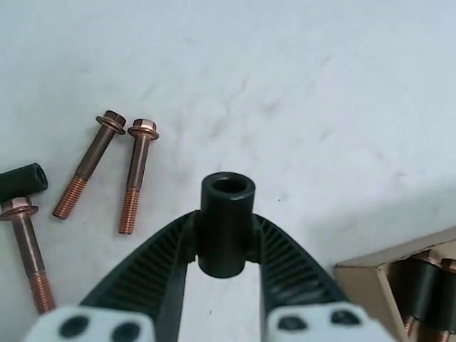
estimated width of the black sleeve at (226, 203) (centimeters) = 2.3
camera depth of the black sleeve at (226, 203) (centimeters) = 11.3
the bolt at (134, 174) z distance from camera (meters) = 0.202
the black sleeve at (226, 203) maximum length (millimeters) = 42
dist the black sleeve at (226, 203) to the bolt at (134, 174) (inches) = 4.2
